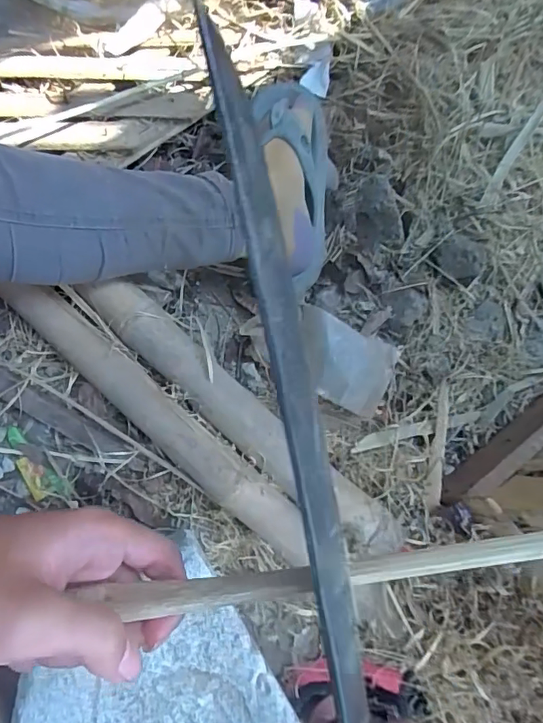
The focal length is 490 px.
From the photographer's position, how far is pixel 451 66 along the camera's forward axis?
25.42 inches

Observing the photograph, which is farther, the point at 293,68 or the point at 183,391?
the point at 293,68

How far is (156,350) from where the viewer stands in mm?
487

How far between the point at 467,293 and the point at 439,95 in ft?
0.824

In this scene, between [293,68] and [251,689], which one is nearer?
[251,689]

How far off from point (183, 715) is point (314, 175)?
21.26 inches

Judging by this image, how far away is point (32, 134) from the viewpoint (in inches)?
18.58

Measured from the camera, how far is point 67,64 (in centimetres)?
52.3

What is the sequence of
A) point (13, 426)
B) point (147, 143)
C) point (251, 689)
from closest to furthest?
point (251, 689)
point (13, 426)
point (147, 143)

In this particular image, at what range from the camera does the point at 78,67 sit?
0.527 m

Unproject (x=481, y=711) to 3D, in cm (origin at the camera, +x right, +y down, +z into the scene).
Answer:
(16.2, 29.1, 48.6)

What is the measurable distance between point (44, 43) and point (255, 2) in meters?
0.271

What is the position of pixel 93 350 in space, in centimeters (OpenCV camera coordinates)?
(-18.9, -1.2, 47.6)

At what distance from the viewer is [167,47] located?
58.7 cm

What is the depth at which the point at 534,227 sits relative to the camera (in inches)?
26.90

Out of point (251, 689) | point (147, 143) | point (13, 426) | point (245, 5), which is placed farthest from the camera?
point (245, 5)

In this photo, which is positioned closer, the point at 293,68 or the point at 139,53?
the point at 139,53

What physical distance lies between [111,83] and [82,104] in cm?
7.7

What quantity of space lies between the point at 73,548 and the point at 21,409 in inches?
12.95

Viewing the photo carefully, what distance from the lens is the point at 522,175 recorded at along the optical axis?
0.681 metres

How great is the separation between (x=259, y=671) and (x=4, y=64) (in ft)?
2.179

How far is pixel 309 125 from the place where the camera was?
57.8 cm

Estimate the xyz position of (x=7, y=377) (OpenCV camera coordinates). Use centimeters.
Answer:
(-28.6, 1.7, 47.2)
